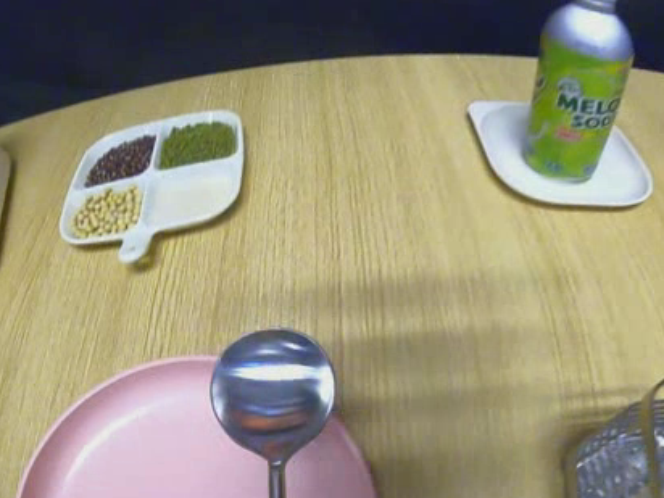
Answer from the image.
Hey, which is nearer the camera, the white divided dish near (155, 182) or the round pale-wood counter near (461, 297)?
The round pale-wood counter
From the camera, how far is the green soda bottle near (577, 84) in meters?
About 0.310 meters
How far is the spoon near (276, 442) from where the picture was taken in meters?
About 0.153 meters
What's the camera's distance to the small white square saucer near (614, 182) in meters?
About 0.382 meters
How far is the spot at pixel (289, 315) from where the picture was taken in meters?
About 0.332 meters
